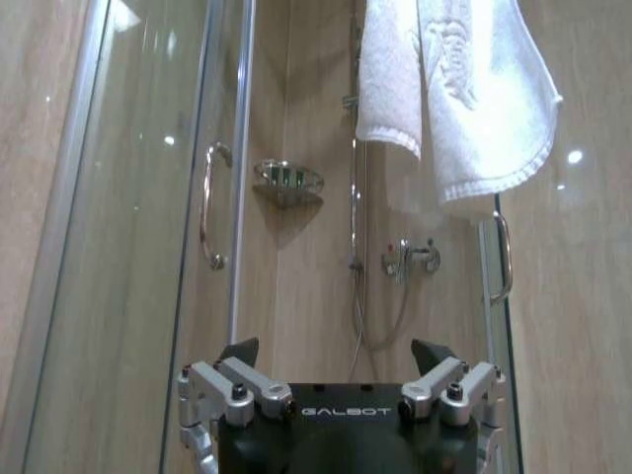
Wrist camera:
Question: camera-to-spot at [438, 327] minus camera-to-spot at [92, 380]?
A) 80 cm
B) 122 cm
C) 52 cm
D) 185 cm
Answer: C

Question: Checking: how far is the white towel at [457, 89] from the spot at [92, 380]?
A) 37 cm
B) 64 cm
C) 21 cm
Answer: B

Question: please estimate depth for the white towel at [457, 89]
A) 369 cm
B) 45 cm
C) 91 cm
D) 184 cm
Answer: B

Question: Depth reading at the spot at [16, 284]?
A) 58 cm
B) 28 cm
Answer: A

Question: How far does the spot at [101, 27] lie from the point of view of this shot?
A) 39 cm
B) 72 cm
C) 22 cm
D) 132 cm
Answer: B

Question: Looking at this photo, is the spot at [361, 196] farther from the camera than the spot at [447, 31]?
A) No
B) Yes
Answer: B

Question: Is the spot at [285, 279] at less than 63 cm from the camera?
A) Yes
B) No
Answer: B

